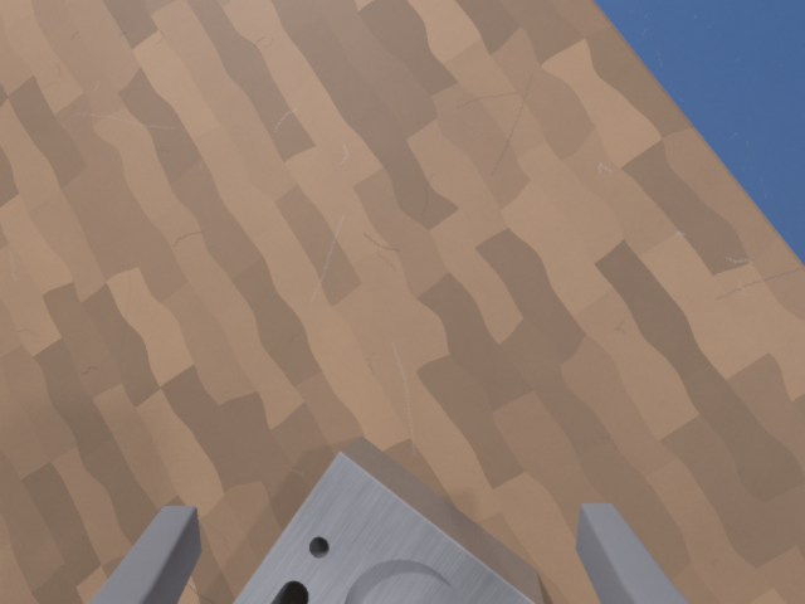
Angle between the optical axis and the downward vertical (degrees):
10
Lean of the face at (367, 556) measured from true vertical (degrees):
90
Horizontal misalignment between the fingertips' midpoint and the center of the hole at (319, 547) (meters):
0.03
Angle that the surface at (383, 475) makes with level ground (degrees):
90
